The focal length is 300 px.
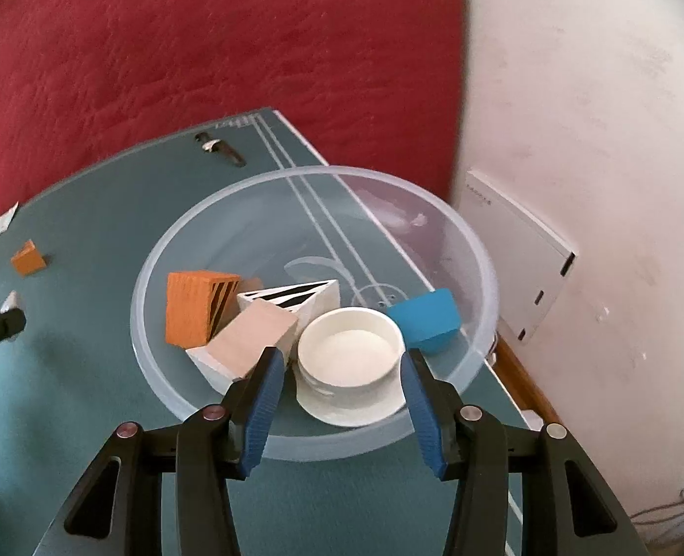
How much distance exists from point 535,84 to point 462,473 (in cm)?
73.9

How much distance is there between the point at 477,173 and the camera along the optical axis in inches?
30.09

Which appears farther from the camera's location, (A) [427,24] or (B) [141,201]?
(A) [427,24]

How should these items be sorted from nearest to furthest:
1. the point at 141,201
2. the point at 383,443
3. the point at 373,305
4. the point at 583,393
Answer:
the point at 383,443
the point at 373,305
the point at 141,201
the point at 583,393

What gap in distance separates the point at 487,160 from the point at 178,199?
747 mm

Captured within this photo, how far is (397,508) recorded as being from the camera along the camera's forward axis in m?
0.112

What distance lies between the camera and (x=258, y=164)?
34.7cm

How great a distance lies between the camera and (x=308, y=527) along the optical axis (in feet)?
0.351

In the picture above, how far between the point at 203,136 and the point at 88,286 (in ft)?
1.040

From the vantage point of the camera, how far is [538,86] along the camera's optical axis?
46.1 centimetres

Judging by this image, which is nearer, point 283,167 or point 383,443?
point 383,443

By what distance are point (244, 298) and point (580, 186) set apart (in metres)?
0.662

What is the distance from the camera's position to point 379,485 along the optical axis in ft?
0.398

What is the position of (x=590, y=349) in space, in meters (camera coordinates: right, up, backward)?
(0.590, -0.169, -0.528)

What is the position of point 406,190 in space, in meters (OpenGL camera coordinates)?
(0.052, 0.071, -0.237)

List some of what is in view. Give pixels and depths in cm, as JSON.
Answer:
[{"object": "blue block", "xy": [424, 321], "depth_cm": 15.5}, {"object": "tan block", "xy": [256, 338], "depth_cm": 13.2}, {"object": "white round tub", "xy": [350, 364], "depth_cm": 13.6}, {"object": "white striped wedge", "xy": [300, 299], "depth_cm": 15.5}, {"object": "orange striped block", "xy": [194, 308], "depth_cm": 15.1}]

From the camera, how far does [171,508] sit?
0.106 m

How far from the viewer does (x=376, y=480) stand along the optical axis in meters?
0.124
